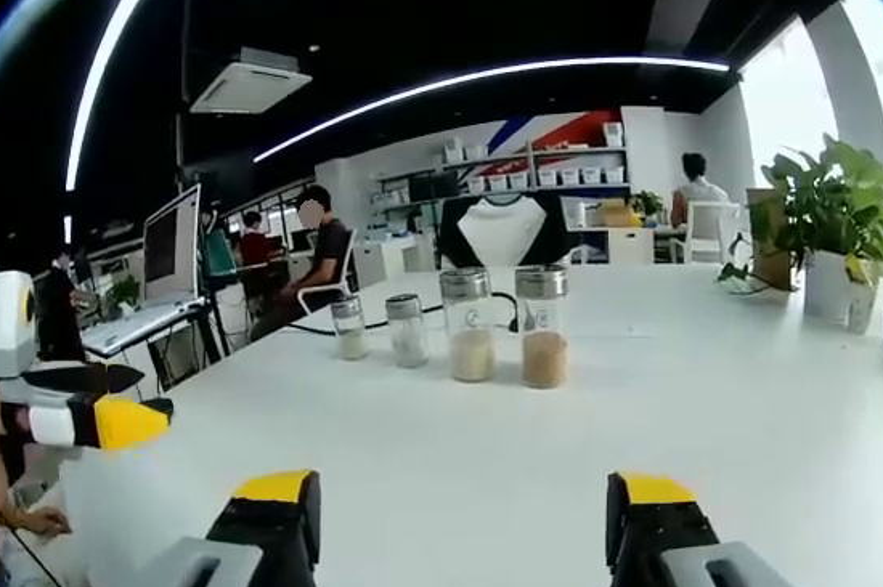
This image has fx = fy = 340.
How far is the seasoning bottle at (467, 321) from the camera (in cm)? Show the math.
Actual size ≈ 12.7 cm
Opposite edges: (464, 270), (471, 380)
Apparent size = √((471 − 464)² + (380 − 270)²) = 110 px
Distance from the camera = focal length × actual size ÷ apparent size = 340 × 12.7 ÷ 110 = 39.3 cm
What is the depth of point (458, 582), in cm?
15.2
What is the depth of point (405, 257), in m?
3.881
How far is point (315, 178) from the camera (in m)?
5.554
